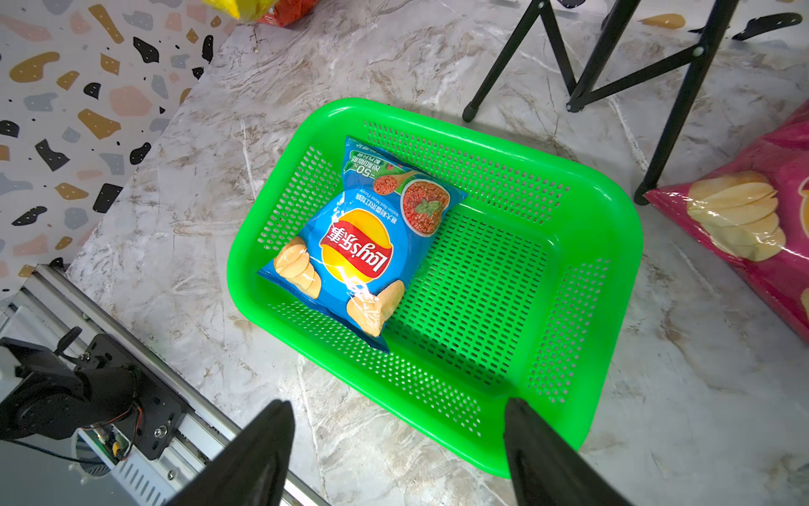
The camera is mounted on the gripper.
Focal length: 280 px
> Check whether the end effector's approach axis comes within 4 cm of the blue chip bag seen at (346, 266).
no
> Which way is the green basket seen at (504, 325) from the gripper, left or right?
right
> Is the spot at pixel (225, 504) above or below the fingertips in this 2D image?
below
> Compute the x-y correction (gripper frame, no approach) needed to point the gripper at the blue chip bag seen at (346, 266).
left: 5.7 cm, down: 6.0 cm
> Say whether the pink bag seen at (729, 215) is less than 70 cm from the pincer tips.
yes
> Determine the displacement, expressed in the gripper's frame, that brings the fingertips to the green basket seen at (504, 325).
right: 12.2 cm, down: 13.2 cm, forward: 19.9 cm
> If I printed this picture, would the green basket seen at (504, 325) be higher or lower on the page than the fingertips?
higher
